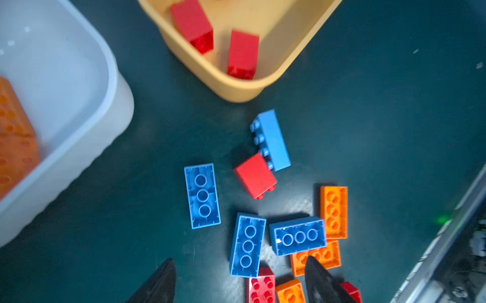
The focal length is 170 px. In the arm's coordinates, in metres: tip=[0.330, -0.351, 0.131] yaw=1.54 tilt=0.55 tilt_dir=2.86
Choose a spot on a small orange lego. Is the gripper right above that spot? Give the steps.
Small orange lego: pixel (333, 195)
Going straight down, the gripper lands at: (226, 210)
Error right in the picture: about 0.141 m
Error up in the picture: about 0.015 m
Picture right, in the arm's axes = (cos(yaw), sin(yaw)) = (cos(1.54), sin(1.54)) = (0.031, 1.000)
Picture up, in the arm's axes = (-sin(yaw), cos(yaw)) = (-1.000, 0.031)
Move = error right * picture right + error up * picture up = 0.141 * (0.031, 1.000) + 0.015 * (-1.000, 0.031) = (-0.011, 0.141) m
New position = tip + move = (0.330, -0.351) + (-0.011, 0.141) = (0.319, -0.210) m
Length of the move = sqrt((-0.011)^2 + 0.141^2) = 0.141 m
Lined up (within 0.02 m)? 0.141 >= 0.02, so no
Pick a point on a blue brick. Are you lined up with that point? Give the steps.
Blue brick: pixel (200, 174)
Going straight down, the gripper lands at: (226, 210)
Error right in the picture: about -0.030 m
Error up in the picture: about 0.042 m
Picture right, in the arm's axes = (cos(yaw), sin(yaw)) = (cos(1.54), sin(1.54)) = (0.031, 1.000)
Picture up, in the arm's axes = (-sin(yaw), cos(yaw)) = (-1.000, 0.031)
Move = error right * picture right + error up * picture up = -0.030 * (0.031, 1.000) + 0.042 * (-1.000, 0.031) = (-0.043, -0.029) m
New position = tip + move = (0.330, -0.351) + (-0.043, -0.029) = (0.287, -0.380) m
Length of the move = sqrt((-0.043)^2 + (-0.029)^2) = 0.052 m
Lined up (within 0.02 m)? 0.052 >= 0.02, so no
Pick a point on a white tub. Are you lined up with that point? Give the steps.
White tub: pixel (58, 63)
Going straight down, the gripper lands at: (226, 210)
Error right in the picture: about -0.186 m
Error up in the picture: about 0.158 m
Picture right, in the arm's axes = (cos(yaw), sin(yaw)) = (cos(1.54), sin(1.54)) = (0.031, 1.000)
Picture up, in the arm's axes = (-sin(yaw), cos(yaw)) = (-1.000, 0.031)
Move = error right * picture right + error up * picture up = -0.186 * (0.031, 1.000) + 0.158 * (-1.000, 0.031) = (-0.164, -0.181) m
New position = tip + move = (0.330, -0.351) + (-0.164, -0.181) = (0.166, -0.532) m
Length of the move = sqrt((-0.164)^2 + (-0.181)^2) = 0.244 m
Lined up (within 0.02 m)? 0.244 >= 0.02, so no
